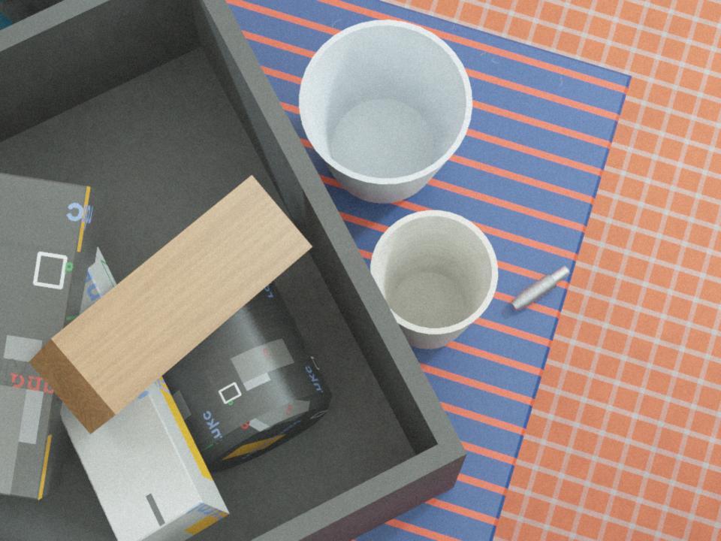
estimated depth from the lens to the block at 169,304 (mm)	907
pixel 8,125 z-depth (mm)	1066
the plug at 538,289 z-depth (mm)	1058
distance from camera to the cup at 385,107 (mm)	1089
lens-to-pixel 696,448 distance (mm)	1749
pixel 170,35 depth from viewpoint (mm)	1062
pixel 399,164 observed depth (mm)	1080
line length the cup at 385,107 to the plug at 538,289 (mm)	136
